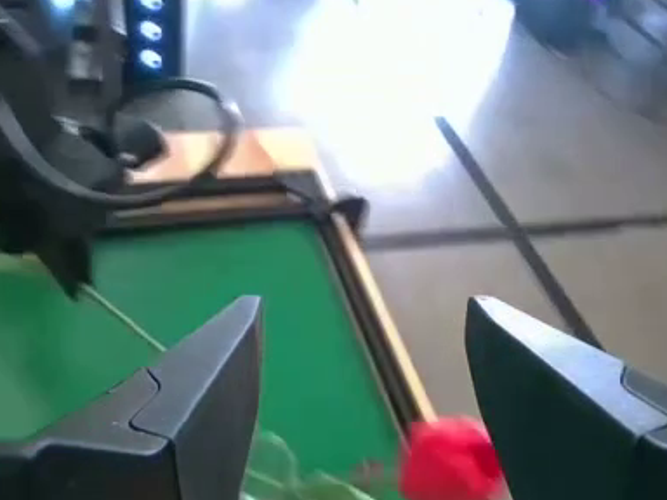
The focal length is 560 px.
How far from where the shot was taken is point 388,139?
2.32 meters

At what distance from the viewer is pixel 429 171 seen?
223.4 centimetres

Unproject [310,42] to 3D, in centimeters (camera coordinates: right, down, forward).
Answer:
(-11.8, -102.9, 275.2)

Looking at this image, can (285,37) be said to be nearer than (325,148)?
No

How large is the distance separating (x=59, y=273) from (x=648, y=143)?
2936 millimetres

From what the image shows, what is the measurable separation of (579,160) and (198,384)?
269.3cm

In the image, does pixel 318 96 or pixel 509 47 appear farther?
pixel 509 47

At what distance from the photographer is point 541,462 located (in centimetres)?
8.0

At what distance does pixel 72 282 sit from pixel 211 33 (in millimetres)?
2496

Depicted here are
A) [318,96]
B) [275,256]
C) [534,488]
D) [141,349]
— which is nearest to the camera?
[534,488]

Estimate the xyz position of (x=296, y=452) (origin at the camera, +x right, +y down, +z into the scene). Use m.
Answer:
(-0.035, 0.185, 0.522)

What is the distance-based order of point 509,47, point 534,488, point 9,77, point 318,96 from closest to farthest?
point 534,488, point 9,77, point 318,96, point 509,47

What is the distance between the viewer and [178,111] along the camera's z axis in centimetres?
212.3

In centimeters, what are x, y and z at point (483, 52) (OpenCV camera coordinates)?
(81.6, -107.5, 303.5)

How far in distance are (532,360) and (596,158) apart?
2.74m

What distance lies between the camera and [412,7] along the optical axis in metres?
3.27

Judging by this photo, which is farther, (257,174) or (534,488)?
(257,174)

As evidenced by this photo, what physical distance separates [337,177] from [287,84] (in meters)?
0.63

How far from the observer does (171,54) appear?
214.0 cm

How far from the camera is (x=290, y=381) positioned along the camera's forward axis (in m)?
0.57

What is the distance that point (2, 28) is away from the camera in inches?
9.47

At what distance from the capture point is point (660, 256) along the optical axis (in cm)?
214.9

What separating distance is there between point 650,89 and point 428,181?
167.7cm
